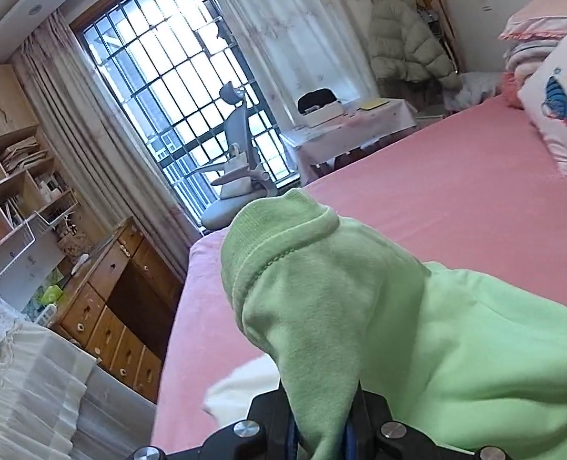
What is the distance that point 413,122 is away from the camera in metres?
1.615

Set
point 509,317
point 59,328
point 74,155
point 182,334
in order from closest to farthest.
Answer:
point 509,317 → point 182,334 → point 59,328 → point 74,155

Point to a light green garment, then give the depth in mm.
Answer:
[446,351], 129 mm

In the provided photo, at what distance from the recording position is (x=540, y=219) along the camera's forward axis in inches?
23.75

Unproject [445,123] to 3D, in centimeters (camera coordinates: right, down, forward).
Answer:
(74.4, -53.9, 135.5)

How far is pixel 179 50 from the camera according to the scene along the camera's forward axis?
2.156m

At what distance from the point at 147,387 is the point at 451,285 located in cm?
157.8

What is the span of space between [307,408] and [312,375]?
0.44 inches

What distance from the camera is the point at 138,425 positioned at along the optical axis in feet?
3.303

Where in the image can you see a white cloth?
(241, 387)

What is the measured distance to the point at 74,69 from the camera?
1.741 m

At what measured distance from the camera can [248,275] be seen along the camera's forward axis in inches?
4.60

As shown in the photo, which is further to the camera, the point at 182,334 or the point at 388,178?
the point at 388,178

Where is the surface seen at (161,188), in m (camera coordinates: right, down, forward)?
(-0.857, -0.314, 2.188)

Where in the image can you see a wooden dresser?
[115,309]

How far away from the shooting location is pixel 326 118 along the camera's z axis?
184.8 centimetres

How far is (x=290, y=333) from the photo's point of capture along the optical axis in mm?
103

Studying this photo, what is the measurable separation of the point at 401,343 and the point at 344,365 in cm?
5.4

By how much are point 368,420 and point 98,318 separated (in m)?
1.525

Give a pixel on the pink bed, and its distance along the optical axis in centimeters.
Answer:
(499, 209), 70.2 centimeters

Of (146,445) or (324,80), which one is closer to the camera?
(146,445)
